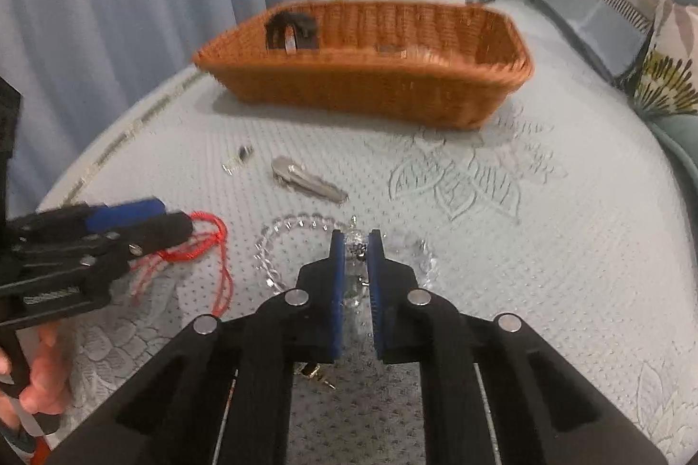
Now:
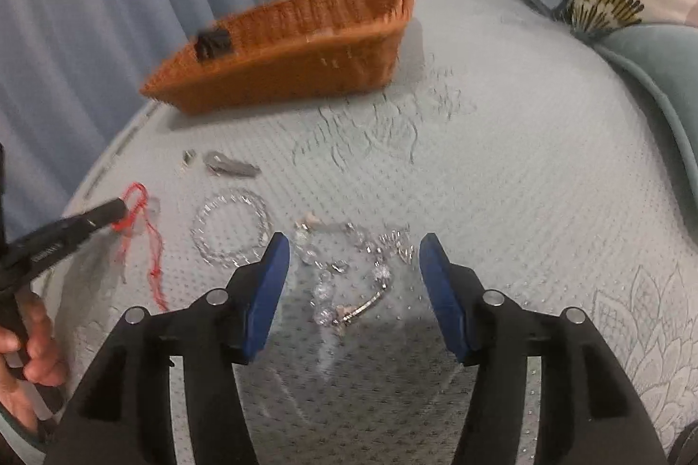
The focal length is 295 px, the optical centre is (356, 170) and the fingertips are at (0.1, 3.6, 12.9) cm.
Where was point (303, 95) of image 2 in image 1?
[392, 116]
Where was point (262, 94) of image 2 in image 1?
[343, 103]
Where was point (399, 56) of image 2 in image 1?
[504, 102]
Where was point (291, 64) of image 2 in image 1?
[393, 81]
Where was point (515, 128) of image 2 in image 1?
[598, 201]
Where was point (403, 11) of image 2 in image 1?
[526, 61]
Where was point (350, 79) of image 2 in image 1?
[452, 115]
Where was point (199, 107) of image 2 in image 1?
[259, 96]
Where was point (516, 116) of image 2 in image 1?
[599, 189]
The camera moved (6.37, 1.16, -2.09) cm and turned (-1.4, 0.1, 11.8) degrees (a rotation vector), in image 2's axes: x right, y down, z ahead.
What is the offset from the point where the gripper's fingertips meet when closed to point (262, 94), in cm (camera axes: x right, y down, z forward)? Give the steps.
In image 1: (343, 103)
Lens distortion: too large to triangulate
Depth by eye ~ 24.7 cm
Right of the camera ~ -8.4 cm
Down from the camera ~ -6.7 cm
Offset = (right, down, depth) - fingertips = (-8.4, -6.7, 24.7) - (0.1, 3.6, 12.9) = (-8.5, -10.3, 11.8) cm
Is that point where the fingertips would close? no
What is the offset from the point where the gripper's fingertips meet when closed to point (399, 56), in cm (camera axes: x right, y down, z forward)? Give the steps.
In image 1: (504, 102)
Lens distortion: too large to triangulate
Depth by eye ~ 26.9 cm
Right of the camera ~ 4.2 cm
Down from the camera ~ -11.1 cm
Offset = (right, down, depth) - fingertips = (4.2, -11.1, 26.9) - (0.1, 3.6, 12.9) = (4.1, -14.7, 14.0) cm
Is that point where the fingertips would close? no
